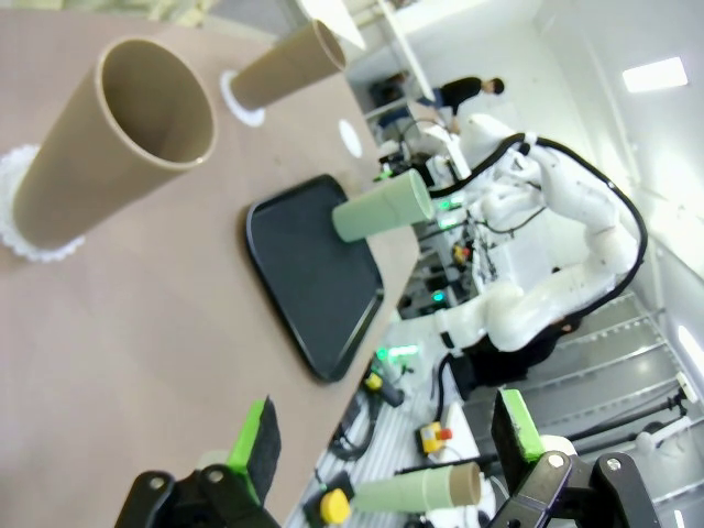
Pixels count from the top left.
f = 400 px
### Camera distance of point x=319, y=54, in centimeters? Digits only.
47.0

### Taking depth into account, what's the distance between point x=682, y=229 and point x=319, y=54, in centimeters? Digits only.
368.4

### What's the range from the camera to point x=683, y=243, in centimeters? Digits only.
270.1

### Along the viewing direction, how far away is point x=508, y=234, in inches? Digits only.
101.3

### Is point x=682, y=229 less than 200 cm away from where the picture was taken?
nope

